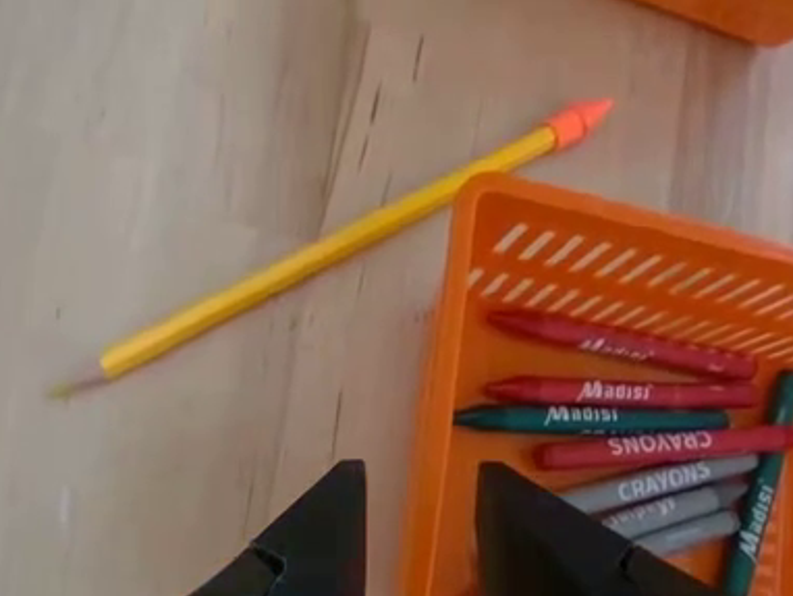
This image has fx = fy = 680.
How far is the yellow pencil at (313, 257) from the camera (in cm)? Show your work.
True span ≈ 18.4 cm
Edges: (53, 391), (611, 105)
Span in pixels = √((611 − 53)² + (391 − 105)²) = 627 px
Depth = focal length × true span / span in pixels = 680 × 18.4 / 627 = 20.0 cm
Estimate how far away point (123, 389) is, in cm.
17.4
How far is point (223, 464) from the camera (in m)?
0.18
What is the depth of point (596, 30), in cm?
22.3
